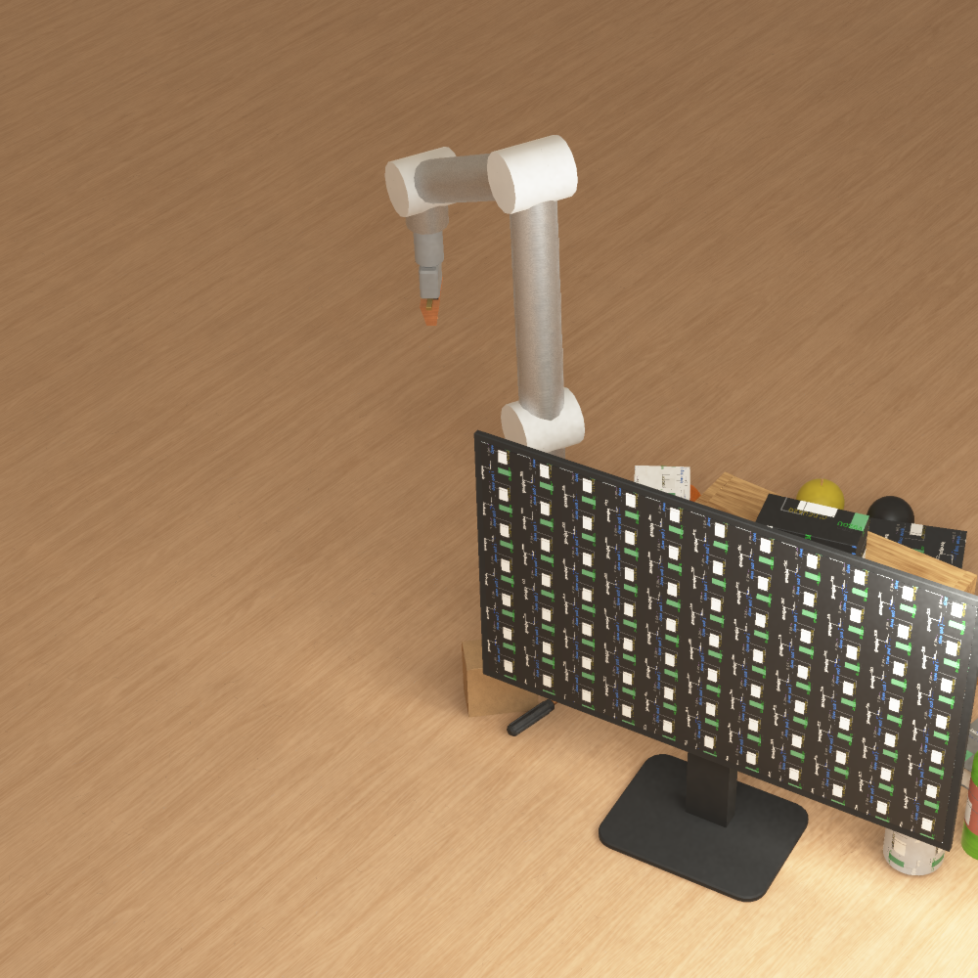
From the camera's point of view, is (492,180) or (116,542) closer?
(492,180)

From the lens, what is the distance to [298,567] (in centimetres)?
316.1

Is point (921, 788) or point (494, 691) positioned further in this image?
point (494, 691)

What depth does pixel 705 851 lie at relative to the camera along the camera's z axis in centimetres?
272.3

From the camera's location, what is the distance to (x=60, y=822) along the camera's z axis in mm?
2800

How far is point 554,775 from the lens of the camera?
2.840m

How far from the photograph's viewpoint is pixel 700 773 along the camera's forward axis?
271.7cm

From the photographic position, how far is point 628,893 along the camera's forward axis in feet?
8.818

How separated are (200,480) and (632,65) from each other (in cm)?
140.3

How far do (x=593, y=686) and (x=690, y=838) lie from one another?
0.223 metres

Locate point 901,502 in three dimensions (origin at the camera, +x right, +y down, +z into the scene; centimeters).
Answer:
(57.0, 1.8, 313.7)

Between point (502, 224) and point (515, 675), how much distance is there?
1258 millimetres

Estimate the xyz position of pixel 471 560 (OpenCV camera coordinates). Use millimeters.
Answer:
(-24, 100, 3162)

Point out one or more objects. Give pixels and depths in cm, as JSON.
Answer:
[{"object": "screwdriver", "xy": [530, 717], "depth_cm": 289.8}]

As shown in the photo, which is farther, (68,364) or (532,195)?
(68,364)

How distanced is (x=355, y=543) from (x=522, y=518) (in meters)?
0.634

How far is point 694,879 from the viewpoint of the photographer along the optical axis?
2.691 meters

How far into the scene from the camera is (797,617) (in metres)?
2.473
